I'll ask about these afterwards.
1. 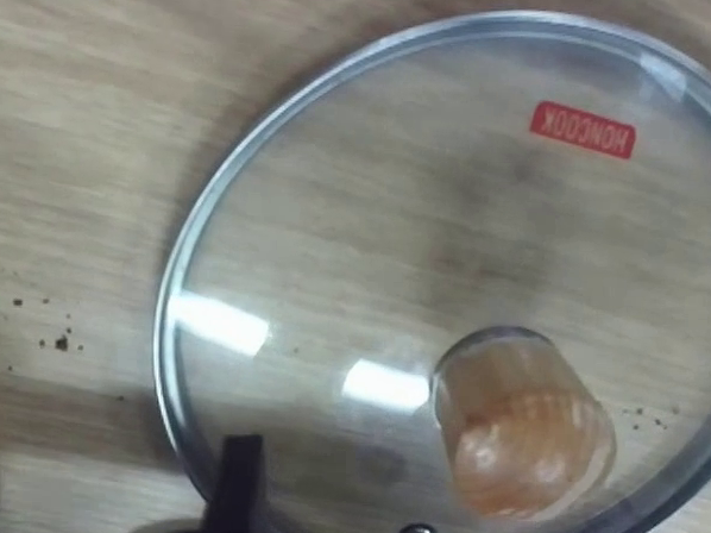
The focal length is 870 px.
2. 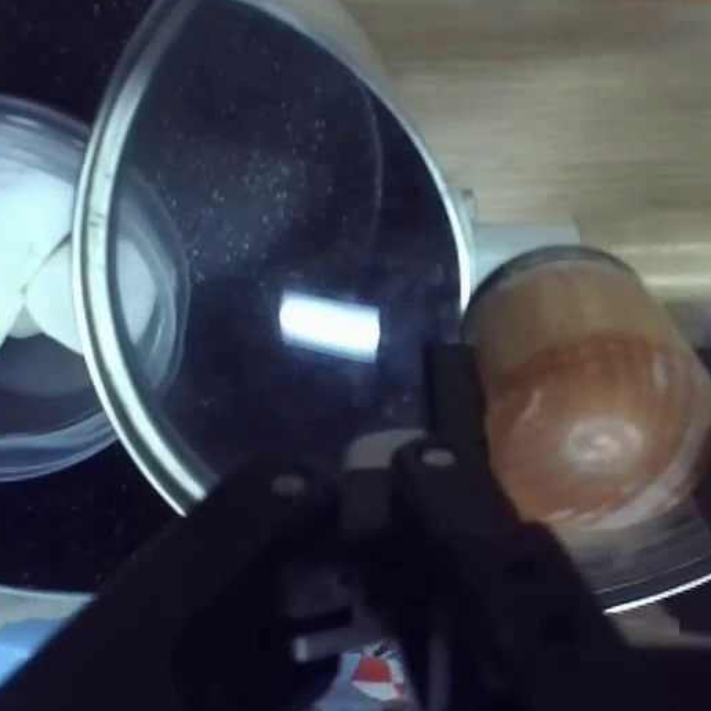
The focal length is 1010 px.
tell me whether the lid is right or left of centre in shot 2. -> Right.
